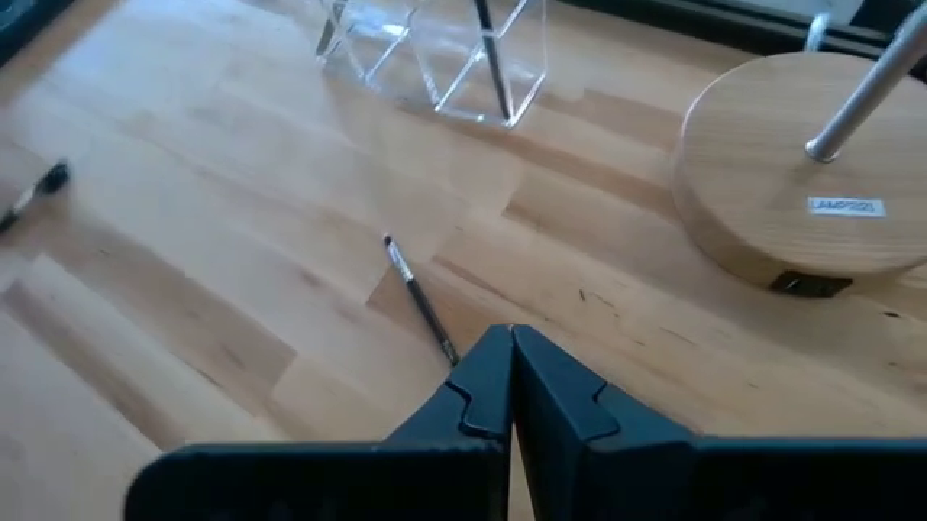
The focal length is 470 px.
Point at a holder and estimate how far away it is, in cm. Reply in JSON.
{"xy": [449, 55], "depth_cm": 35.9}
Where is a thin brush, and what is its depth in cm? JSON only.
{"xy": [47, 187], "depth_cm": 37.4}
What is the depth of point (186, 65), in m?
0.407
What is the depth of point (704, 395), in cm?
24.0
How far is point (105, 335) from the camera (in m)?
0.311
